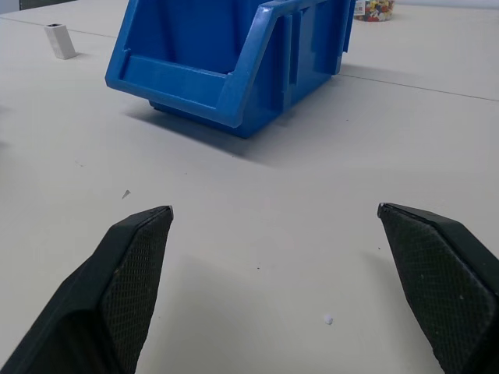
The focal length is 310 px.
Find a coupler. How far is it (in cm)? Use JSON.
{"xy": [60, 40], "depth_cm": 34.8}
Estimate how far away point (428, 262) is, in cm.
7.6
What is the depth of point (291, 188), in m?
0.167
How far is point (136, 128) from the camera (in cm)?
22.7
